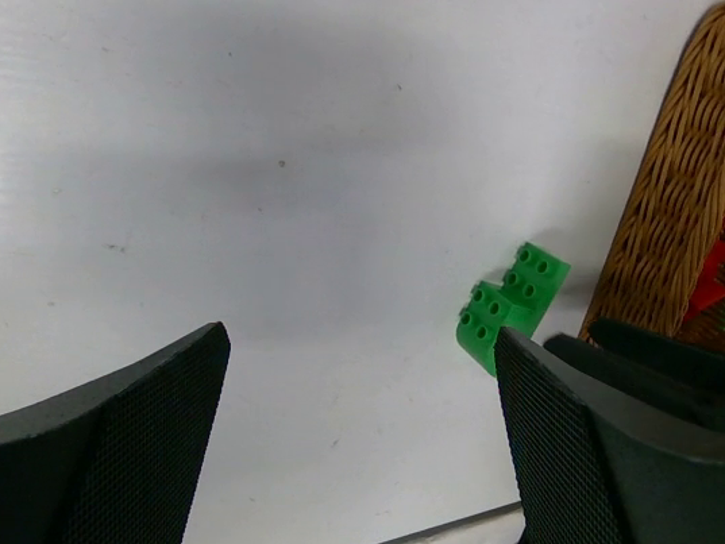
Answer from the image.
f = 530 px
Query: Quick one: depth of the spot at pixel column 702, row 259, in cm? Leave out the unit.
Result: 29.8
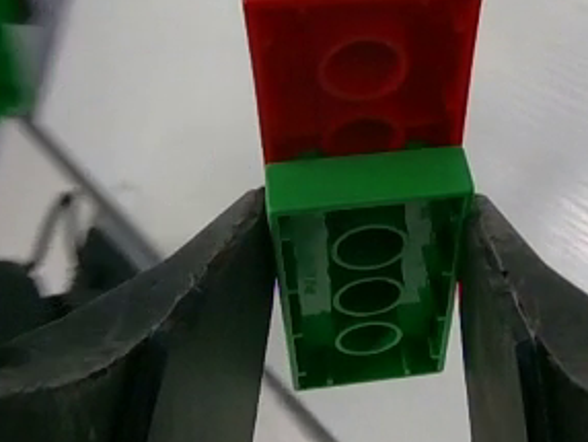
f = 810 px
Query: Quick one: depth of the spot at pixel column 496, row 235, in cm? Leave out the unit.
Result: 11.6
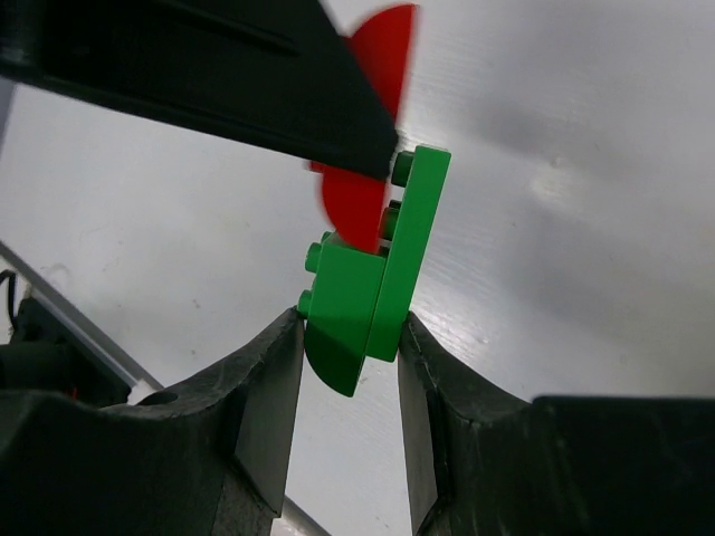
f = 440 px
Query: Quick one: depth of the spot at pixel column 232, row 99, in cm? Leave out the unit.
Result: 9.3
